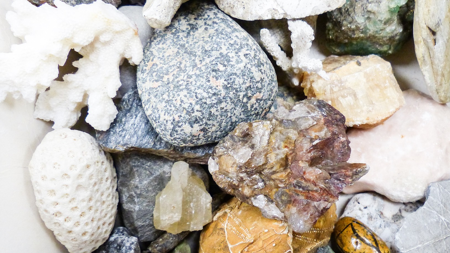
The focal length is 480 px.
The Euclidean distance from the dark grey rock at column 203, row 77 to the rough mineral specimen at column 288, row 162 measures 0.068 m.
From the look of it, the dark grey rock at column 203, row 77 is 0.268 m from the camera.
Edge to edge, the dark grey rock at column 203, row 77 spans 0.079 m.
Side to side, the width of the rough mineral specimen at column 288, row 162 is about 0.079 m.
The estimated depth of the rough mineral specimen at column 288, row 162 from the camera is 0.268 m.
